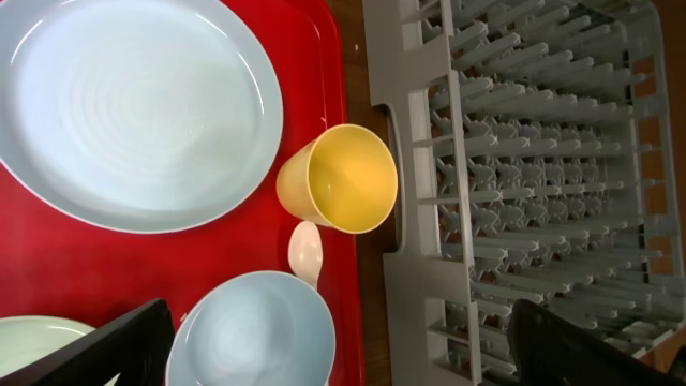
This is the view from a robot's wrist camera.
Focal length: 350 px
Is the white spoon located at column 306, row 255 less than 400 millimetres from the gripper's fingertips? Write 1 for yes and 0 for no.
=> 1
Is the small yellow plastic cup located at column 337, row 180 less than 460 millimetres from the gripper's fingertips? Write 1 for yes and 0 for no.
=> 1
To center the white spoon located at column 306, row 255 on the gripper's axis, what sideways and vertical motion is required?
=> left by 32 millimetres; down by 108 millimetres
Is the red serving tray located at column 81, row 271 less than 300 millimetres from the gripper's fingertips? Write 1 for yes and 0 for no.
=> 1
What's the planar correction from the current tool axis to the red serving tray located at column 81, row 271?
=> left by 173 millimetres; down by 74 millimetres
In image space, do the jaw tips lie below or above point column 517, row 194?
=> below
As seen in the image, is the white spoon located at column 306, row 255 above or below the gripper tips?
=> above
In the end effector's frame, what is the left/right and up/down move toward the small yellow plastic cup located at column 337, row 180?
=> left by 6 millimetres; down by 52 millimetres
